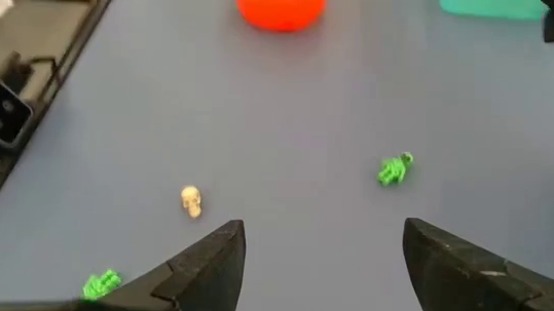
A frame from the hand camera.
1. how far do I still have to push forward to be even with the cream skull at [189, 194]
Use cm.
Around 14.4 cm forward.
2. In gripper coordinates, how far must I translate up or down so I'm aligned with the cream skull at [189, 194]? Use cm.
Move 4.3 cm down.
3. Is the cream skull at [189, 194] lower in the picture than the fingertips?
No.
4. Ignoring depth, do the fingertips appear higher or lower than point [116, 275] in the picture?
In the picture, the fingertips appear higher than point [116, 275].
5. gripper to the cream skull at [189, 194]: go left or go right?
Left!
